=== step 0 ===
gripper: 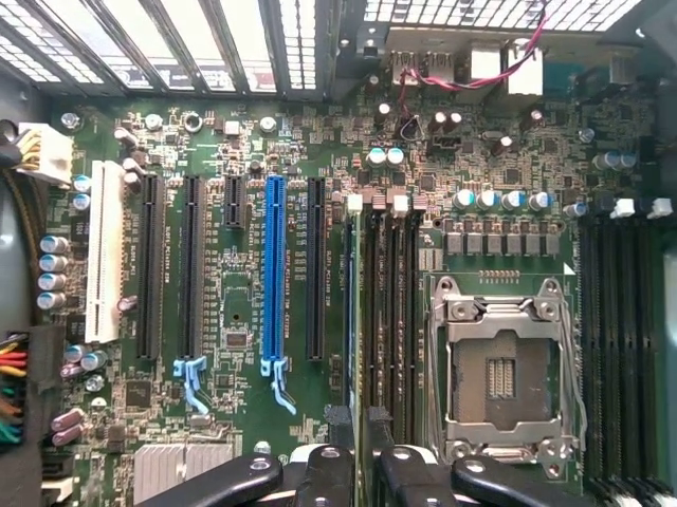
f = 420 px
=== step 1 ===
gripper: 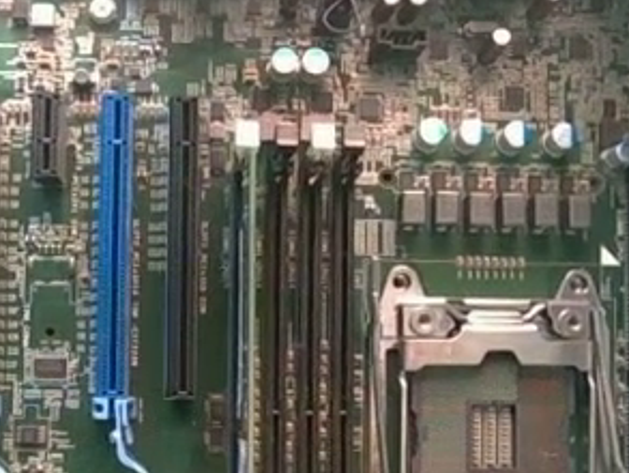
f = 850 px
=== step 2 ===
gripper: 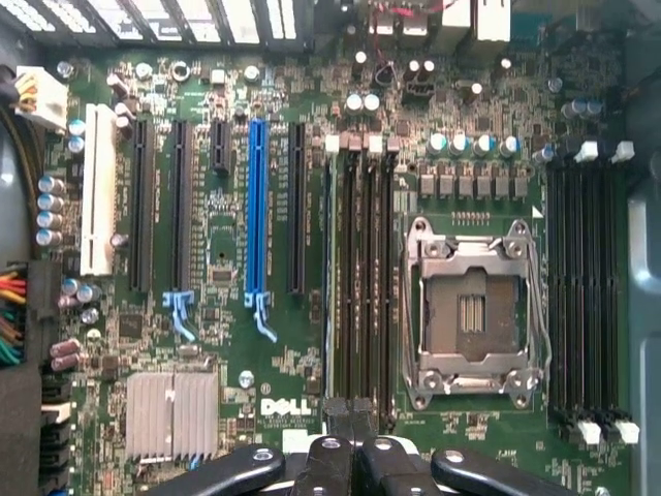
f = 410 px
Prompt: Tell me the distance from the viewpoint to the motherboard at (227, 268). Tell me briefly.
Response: Depth: 220 mm.

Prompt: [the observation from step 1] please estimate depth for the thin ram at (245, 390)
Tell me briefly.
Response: The depth is 237 mm.

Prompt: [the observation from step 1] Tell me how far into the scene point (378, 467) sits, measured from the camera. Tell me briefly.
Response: It's about 256 mm away.

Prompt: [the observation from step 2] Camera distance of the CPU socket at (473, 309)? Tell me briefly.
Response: Looks like 223 mm.

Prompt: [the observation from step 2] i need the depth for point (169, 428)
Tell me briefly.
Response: Its depth is about 207 mm.

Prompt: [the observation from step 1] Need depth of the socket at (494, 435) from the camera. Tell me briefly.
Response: That's 265 mm.

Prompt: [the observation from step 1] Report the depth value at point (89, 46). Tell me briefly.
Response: Close to 267 mm.

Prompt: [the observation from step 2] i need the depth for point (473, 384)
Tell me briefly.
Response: 218 mm or so.

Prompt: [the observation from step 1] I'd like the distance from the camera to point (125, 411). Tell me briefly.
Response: The depth is 235 mm.

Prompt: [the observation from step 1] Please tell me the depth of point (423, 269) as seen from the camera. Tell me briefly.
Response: Estimated at 272 mm.

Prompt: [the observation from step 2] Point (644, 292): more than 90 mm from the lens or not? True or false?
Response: true

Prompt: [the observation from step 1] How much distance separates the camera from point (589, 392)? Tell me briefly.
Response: The depth is 271 mm.

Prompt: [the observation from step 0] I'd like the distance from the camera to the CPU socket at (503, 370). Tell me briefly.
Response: I'd estimate 217 mm.

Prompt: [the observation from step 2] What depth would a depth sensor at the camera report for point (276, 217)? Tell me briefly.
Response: That's 222 mm.

